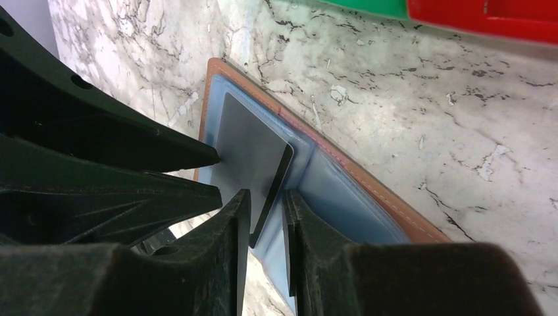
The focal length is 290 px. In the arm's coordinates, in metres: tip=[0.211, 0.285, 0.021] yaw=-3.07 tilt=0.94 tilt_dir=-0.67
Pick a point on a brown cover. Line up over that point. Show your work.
Brown cover: at (421, 232)
Going straight down, the gripper lands at: (274, 192)
Error right in the picture ≈ 0.074 m
Error up in the picture ≈ 0.005 m (measured in the arm's xy plane; from this camera angle, the point appears below the landing spot)
Picture right, in the arm's axes = (cos(yaw), sin(yaw)) = (cos(-3.07), sin(-3.07)) = (-0.997, -0.072)
Picture up, in the arm's axes = (-sin(yaw), cos(yaw)) = (0.072, -0.997)
Move = error right × picture right + error up × picture up = 0.074 × (-0.997, -0.072) + 0.005 × (0.072, -0.997) = (-0.073, -0.010) m
New position = tip + move = (0.211, 0.285) + (-0.073, -0.010) = (0.138, 0.275) m
Distance to move = √((-0.073)² + (-0.010)²) = 0.074 m
Lined up before moving (within 0.02 m)? 0.074 ≥ 0.02, so no
